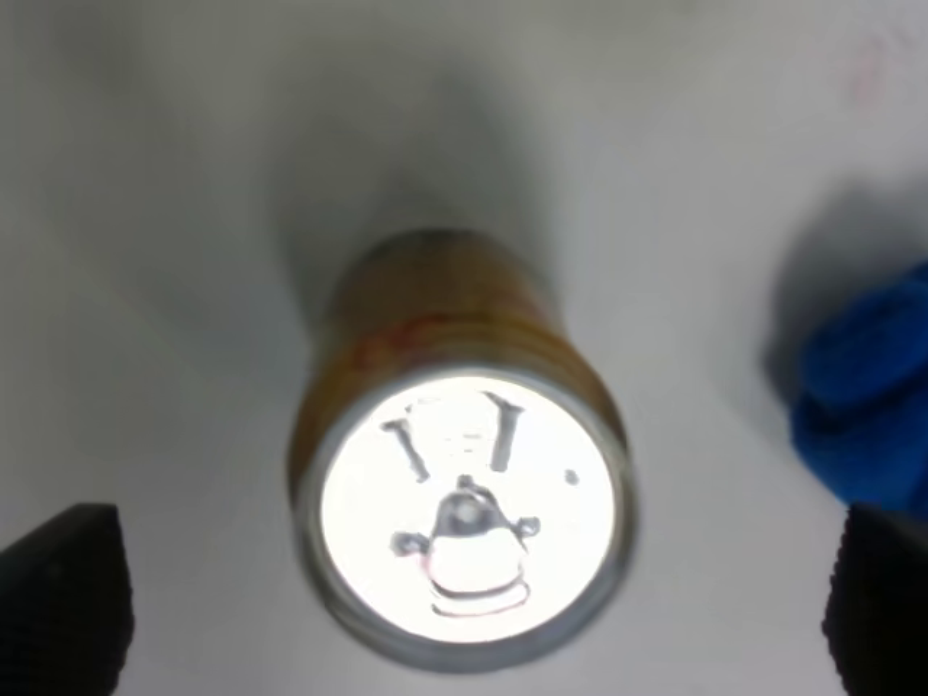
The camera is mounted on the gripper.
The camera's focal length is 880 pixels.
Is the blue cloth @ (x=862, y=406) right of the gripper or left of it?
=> right
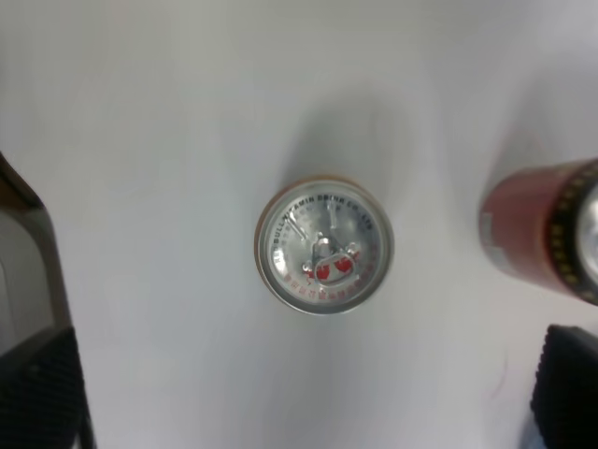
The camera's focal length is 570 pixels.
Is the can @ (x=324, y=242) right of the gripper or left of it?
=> right
